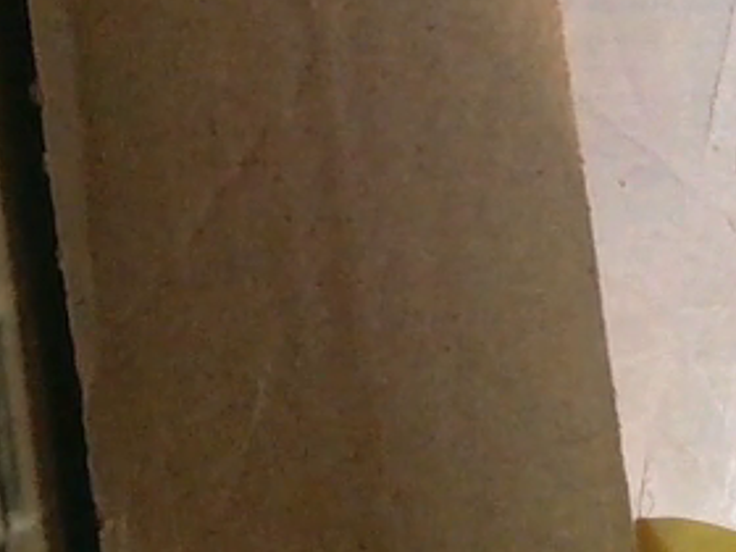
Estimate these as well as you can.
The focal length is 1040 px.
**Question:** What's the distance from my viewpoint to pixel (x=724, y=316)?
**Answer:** It's 0.216 metres away.

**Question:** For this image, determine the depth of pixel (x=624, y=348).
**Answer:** The camera is 0.216 metres from pixel (x=624, y=348).

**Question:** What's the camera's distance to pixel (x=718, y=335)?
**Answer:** 0.216 metres from the camera.

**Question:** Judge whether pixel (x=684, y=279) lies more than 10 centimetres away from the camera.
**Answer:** Yes.

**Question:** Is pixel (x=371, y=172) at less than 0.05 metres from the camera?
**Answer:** No.

